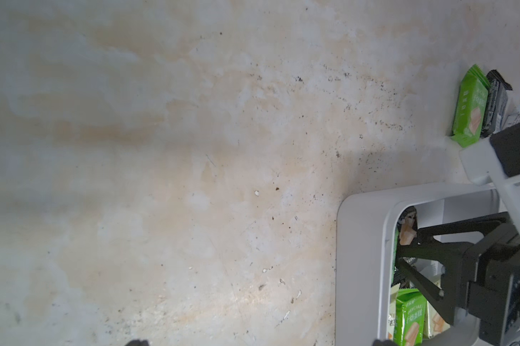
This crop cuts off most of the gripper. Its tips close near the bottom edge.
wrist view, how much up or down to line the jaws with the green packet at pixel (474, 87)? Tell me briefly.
77 mm up in the tool frame.
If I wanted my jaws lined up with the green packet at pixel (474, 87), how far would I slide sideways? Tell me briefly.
Around 264 mm right.
